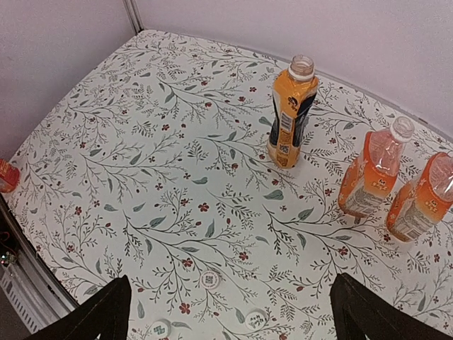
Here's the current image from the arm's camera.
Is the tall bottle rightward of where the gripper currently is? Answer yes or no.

Yes.

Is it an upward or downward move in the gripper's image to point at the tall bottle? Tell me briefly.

Needs to go up.

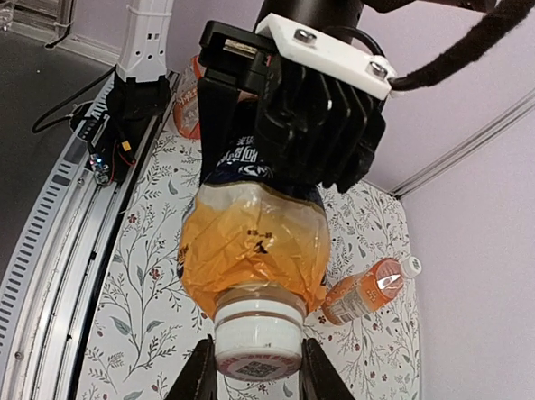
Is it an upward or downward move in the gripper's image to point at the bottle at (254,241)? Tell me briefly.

Needs to go up.

